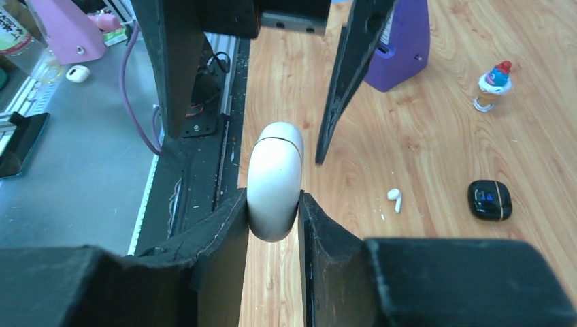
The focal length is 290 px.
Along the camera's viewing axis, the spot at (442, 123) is 45 cm out.
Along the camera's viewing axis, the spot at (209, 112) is 55 cm out.
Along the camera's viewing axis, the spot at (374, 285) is 3 cm out.
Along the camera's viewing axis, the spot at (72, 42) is 71 cm out.
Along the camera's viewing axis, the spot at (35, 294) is 3 cm out.
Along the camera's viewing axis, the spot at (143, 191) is 50 cm out.
